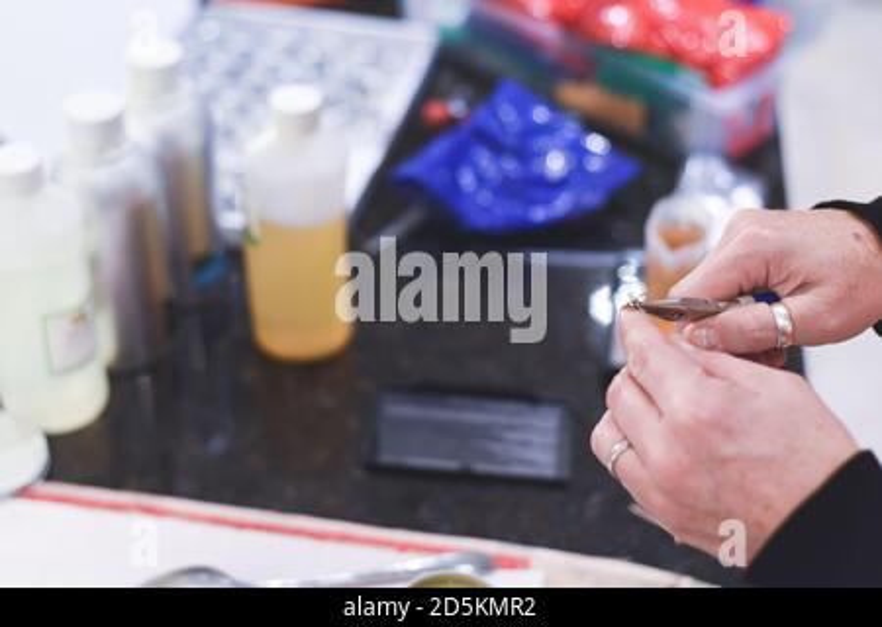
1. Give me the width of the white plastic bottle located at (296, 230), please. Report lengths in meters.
0.061m
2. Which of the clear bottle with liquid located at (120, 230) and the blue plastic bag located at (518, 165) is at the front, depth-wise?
The clear bottle with liquid
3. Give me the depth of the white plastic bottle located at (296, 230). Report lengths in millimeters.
1308mm
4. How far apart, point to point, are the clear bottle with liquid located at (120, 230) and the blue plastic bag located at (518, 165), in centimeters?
33.5cm
